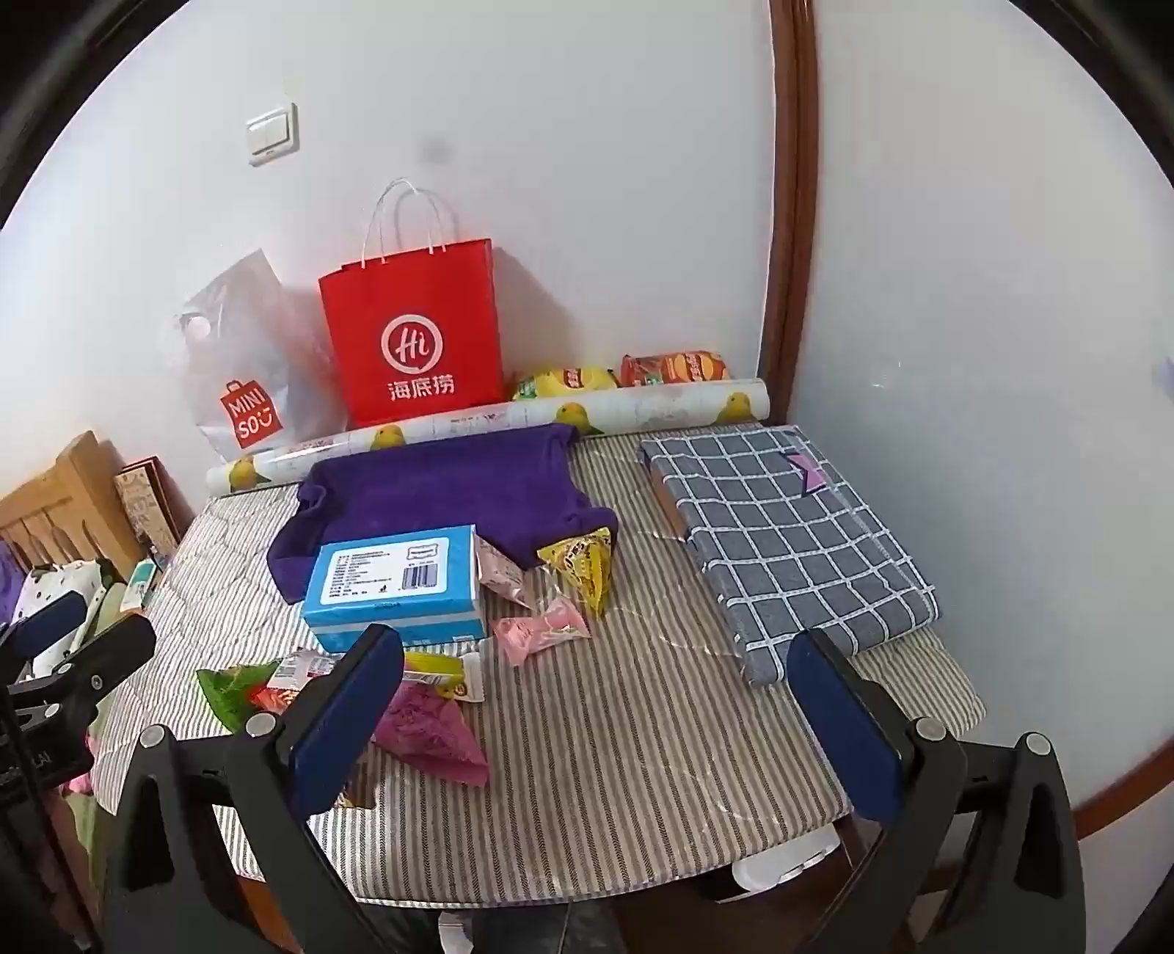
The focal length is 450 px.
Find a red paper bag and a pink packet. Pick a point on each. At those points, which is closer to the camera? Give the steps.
Red paper bag: at (413, 319), depth ≈ 51.1 cm
Pink packet: at (519, 634), depth ≈ 34.7 cm
Comparison: 34.7 < 51.1
Answer: pink packet
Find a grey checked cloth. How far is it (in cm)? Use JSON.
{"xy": [789, 558], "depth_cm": 40.2}
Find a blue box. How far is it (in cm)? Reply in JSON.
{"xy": [413, 584], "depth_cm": 33.5}
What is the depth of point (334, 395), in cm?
57.6
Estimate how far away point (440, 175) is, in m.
0.48
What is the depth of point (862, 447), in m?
0.58
